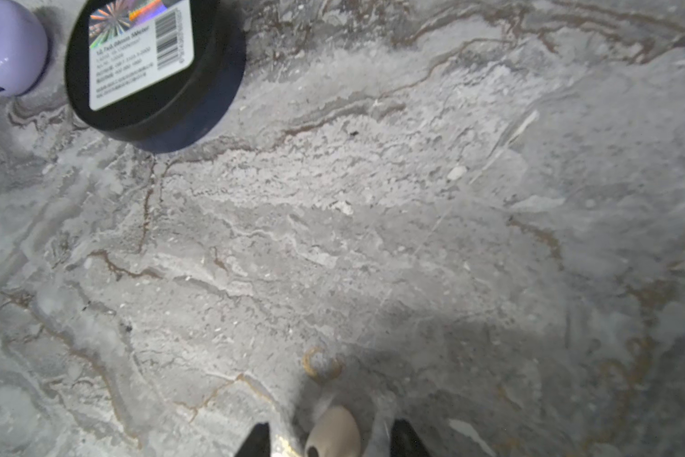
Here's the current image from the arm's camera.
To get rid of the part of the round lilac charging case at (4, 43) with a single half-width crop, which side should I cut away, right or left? Left
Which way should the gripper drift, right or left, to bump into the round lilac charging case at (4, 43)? Left
